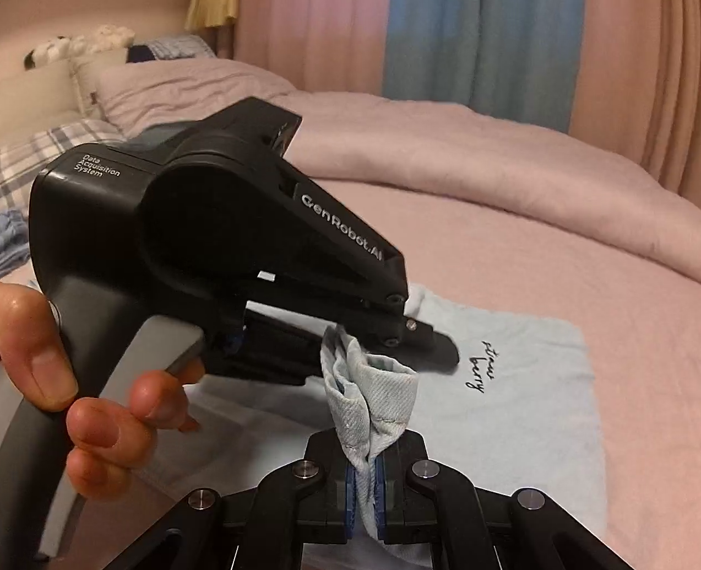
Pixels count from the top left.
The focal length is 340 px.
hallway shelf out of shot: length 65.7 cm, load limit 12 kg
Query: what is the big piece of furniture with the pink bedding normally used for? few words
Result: sleeping on
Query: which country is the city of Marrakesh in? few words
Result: Morocco
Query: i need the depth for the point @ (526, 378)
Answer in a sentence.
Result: The depth of the point @ (526, 378) is 193 mm.
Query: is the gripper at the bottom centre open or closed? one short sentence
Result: It's closed, pinching some fabric.
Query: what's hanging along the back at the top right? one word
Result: curtains
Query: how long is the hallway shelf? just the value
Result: 65.7 cm
